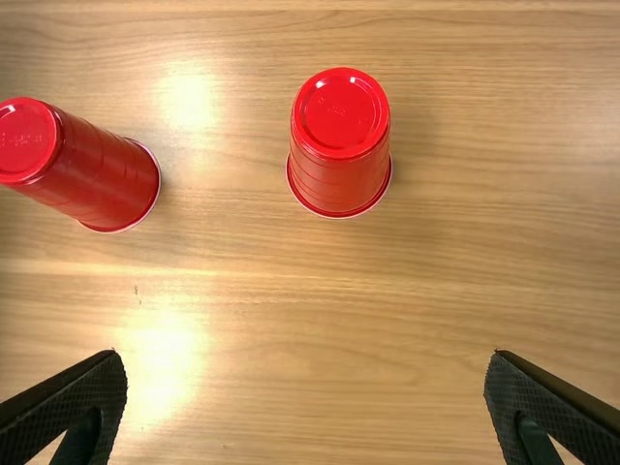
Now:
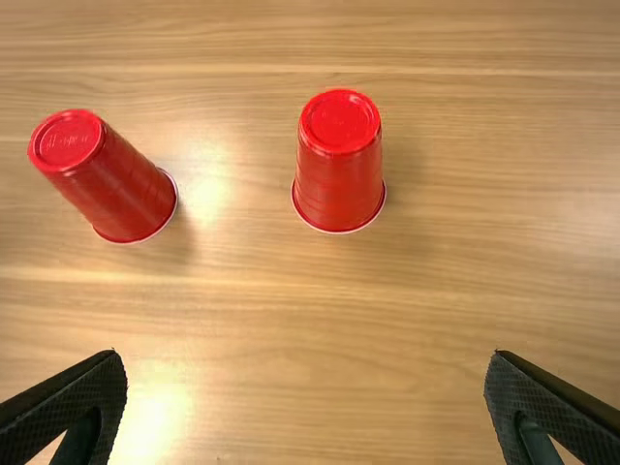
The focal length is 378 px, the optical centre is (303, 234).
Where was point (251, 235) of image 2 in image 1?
[244, 221]
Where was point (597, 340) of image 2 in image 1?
[605, 332]
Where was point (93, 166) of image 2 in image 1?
[58, 168]
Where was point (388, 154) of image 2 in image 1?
[397, 120]
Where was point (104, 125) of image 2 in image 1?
[58, 115]
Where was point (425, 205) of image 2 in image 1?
[436, 184]
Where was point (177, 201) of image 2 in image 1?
[161, 181]
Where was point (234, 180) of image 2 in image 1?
[222, 155]
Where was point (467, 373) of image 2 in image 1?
[469, 366]
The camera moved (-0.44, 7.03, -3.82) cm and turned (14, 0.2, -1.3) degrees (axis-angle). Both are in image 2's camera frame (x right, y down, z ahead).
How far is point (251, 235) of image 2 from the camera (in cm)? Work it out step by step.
In image 1: (244, 221)
Lens distortion: small
Corrected for the turn = (244, 221) rotated by (-14, -0.2, 1.3) degrees = (241, 313)
Parallax in y = 313 - 235 = 78 px
Pixels from centre = 313 - 234 = 79 px
Depth = (focal length * move down - pixels from centre * move ahead) / parallax = (378 * 7.03 - 79 * (-3.82)) / 78 = (2657.34 - (-301.78)) / 78 = 2959.12 / 78 = 37.9 cm
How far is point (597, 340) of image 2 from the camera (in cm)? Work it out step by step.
In image 1: (605, 332)
Lens distortion: small
Corrected for the turn = (605, 332) rotated by (-14, -0.2, 1.3) degrees = (631, 447)
Parallax in y = 447 - 340 = 107 px
Pixels from centre = 447 - 234 = 213 px
Depth = (focal length * move down - pixels from centre * move ahead) / parallax = (378 * 7.03 - 213 * (-3.82)) / 107 = (2657.34 - (-813.66)) / 107 = 3471 / 107 = 32.4 cm
